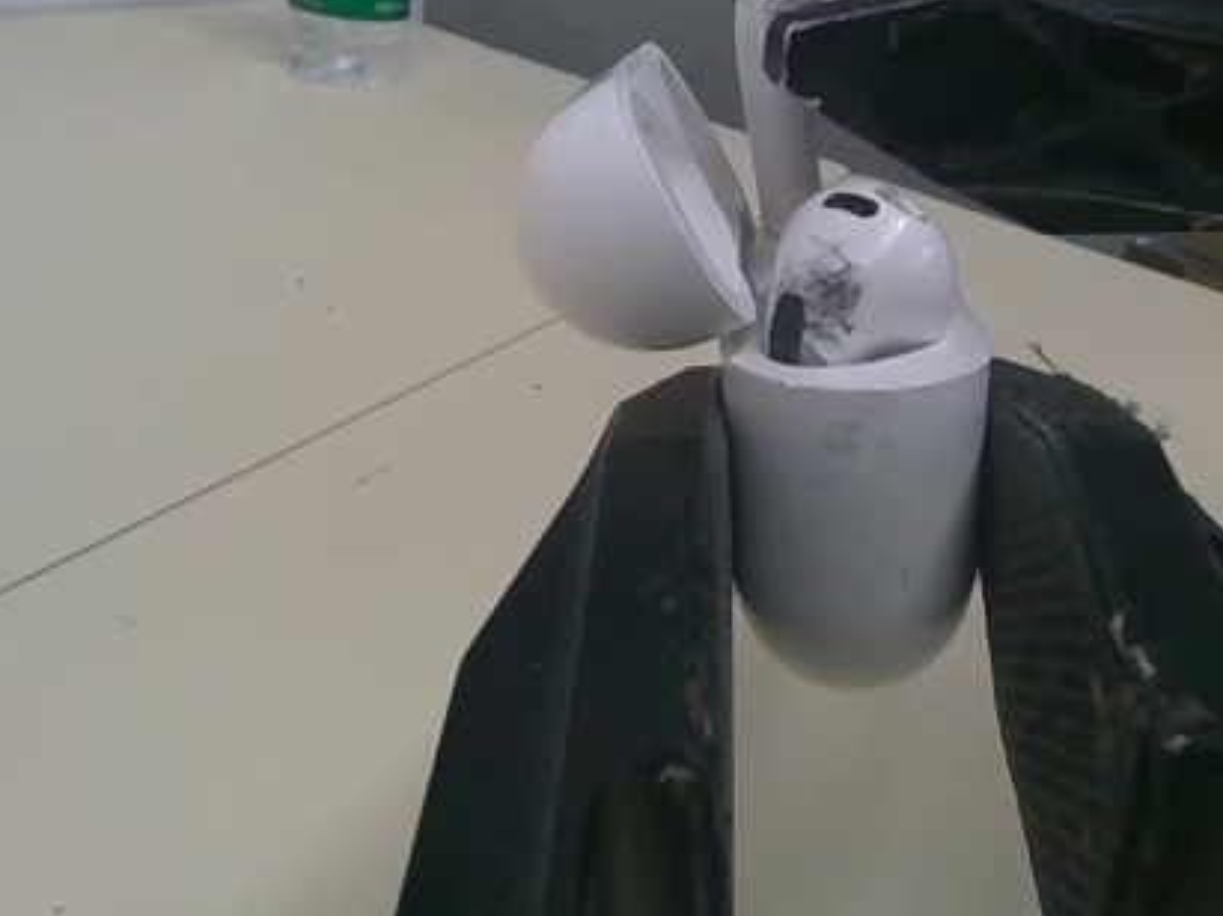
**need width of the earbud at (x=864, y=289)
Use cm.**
1.3

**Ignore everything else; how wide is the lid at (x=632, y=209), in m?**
0.017

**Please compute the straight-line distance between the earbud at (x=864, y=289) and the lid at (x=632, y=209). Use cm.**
1.7

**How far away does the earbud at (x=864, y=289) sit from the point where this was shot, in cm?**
8.0

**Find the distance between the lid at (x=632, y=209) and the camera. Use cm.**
8.1

